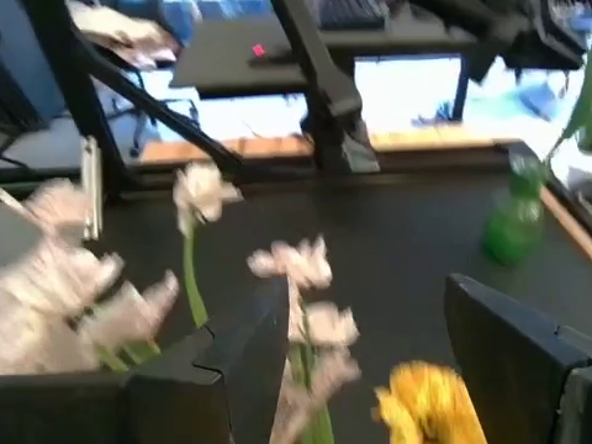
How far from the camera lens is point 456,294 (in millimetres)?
94

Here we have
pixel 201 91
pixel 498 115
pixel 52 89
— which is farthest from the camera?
pixel 52 89

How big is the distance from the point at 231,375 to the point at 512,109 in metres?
3.143

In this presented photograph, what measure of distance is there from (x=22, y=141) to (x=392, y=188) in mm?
2880

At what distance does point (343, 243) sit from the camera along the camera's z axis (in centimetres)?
57.5

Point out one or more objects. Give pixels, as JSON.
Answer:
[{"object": "white blossoms", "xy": [295, 264]}]

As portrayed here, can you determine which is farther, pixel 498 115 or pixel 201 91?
pixel 498 115

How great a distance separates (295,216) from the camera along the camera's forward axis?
631 millimetres

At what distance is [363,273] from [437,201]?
20.6cm

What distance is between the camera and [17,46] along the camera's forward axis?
274.6 centimetres

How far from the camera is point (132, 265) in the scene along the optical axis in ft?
1.866

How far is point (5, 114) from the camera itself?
111.74 inches

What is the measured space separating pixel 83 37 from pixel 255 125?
36.0 centimetres

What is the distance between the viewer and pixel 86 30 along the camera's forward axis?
2.259 metres

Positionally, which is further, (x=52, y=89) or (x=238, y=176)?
(x=52, y=89)

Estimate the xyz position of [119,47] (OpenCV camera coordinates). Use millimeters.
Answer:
(-932, -927, 2216)

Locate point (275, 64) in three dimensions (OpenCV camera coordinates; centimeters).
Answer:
(-4.8, -38.7, 99.1)

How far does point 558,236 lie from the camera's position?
556mm
